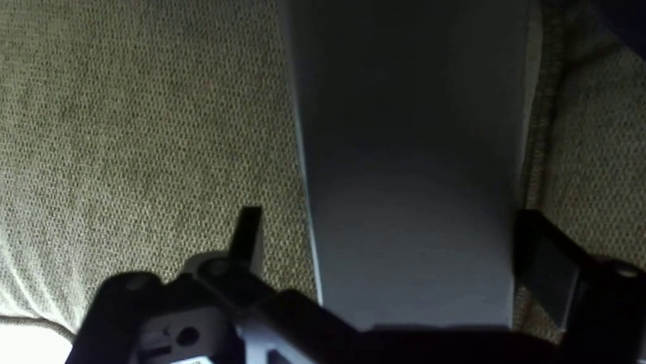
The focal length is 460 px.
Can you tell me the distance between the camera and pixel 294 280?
0.867ft

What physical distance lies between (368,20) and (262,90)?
0.14 meters

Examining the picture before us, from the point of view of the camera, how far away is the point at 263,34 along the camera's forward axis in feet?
0.86

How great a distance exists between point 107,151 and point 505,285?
226 mm

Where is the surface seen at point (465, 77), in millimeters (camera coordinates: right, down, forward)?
(41, -30, 134)

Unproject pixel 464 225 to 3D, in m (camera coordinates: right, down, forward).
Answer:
(0.046, 0.014, 0.153)

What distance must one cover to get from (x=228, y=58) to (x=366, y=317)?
168 millimetres

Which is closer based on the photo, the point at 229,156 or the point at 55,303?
the point at 229,156

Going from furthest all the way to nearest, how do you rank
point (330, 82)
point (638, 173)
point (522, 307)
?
1. point (522, 307)
2. point (638, 173)
3. point (330, 82)

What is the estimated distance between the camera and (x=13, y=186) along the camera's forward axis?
11.27 inches

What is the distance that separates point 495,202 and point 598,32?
0.18 metres

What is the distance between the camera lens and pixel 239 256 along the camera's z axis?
0.12 m

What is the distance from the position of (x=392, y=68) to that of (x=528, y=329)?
0.20m

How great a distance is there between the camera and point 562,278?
133mm

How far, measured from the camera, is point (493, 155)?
14.4cm

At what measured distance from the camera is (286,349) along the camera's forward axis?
8.5 cm

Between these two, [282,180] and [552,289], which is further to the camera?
[282,180]

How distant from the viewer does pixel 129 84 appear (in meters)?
0.27

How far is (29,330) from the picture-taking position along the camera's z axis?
14.08 inches

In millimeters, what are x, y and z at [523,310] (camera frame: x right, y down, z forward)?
(112, 72, 265)

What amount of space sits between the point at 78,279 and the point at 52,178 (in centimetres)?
6.9

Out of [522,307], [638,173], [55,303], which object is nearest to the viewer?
[638,173]

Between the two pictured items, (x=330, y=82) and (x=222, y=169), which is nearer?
(x=330, y=82)
